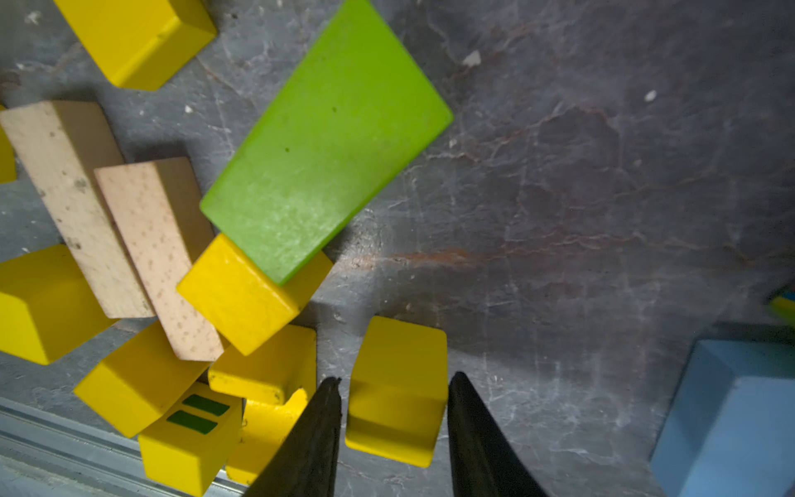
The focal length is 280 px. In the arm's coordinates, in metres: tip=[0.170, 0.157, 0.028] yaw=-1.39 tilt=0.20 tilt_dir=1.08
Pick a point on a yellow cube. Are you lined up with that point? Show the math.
Yellow cube: pixel (398, 377)
Spot straight below the gripper: (392, 399)
Error right in the picture ≈ 0.002 m
Error up in the picture ≈ 0.013 m
Picture right, in the arm's axes = (cos(yaw), sin(yaw)) = (cos(-1.39), sin(-1.39)) = (0.180, -0.984)
Picture up, in the arm's axes = (-sin(yaw), cos(yaw)) = (0.984, 0.180)
Move = error right · picture right + error up · picture up = 0.002 · (0.180, -0.984) + 0.013 · (0.984, 0.180) = (0.013, 0.000) m
New position = tip + move = (0.170, 0.157) + (0.013, 0.000) = (0.183, 0.157) m
Distance to move = √(0.013² + 0.000²) = 0.013 m
Lined up (within 0.02 m)? 0.013 < 0.02, so yes
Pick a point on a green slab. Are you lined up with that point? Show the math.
Green slab: pixel (357, 112)
Spot straight below the gripper: (392, 399)
Error right in the picture ≈ -0.006 m
Error up in the picture ≈ 0.083 m
Picture right, in the arm's axes = (cos(yaw), sin(yaw)) = (cos(-1.39), sin(-1.39)) = (0.180, -0.984)
Picture up, in the arm's axes = (-sin(yaw), cos(yaw)) = (0.984, 0.180)
Move = error right · picture right + error up · picture up = -0.006 · (0.180, -0.984) + 0.083 · (0.984, 0.180) = (0.081, 0.021) m
New position = tip + move = (0.170, 0.157) + (0.081, 0.021) = (0.251, 0.178) m
Distance to move = √(0.081² + 0.021²) = 0.084 m
Lined up (within 0.02 m)? 0.084 ≥ 0.02, so no
